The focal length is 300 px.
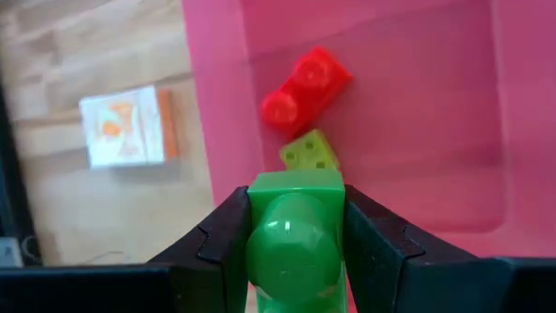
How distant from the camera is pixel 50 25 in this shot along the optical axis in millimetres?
309

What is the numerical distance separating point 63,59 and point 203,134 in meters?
0.186

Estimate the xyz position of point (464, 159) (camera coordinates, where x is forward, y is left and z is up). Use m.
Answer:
(0.203, -0.125, -0.001)

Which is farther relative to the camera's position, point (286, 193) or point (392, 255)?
point (286, 193)

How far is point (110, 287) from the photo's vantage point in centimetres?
3.5

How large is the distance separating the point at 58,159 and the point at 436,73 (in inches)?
15.13

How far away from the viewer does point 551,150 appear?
0.188 metres

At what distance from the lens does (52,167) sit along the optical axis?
34.1 centimetres

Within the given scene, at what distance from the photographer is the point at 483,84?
193 mm

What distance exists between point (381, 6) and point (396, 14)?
0.011 m

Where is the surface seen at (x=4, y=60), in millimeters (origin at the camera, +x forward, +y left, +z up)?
(342, 322, 113)

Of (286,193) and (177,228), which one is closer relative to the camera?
(286,193)

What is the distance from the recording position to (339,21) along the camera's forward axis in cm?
21.5

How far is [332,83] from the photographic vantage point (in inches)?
7.79

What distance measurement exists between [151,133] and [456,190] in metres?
0.243

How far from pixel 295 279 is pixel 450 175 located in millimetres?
173

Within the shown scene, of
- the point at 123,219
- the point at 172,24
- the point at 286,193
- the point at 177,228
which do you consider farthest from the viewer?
the point at 123,219

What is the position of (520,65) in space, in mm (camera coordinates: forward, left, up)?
(186, -148, 55)

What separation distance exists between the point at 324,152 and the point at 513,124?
0.389 feet

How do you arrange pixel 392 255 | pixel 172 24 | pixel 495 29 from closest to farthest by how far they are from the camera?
1. pixel 392 255
2. pixel 495 29
3. pixel 172 24

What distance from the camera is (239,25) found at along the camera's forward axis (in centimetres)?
23.9

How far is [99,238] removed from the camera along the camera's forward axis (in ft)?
1.088

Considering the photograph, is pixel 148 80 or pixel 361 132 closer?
pixel 361 132
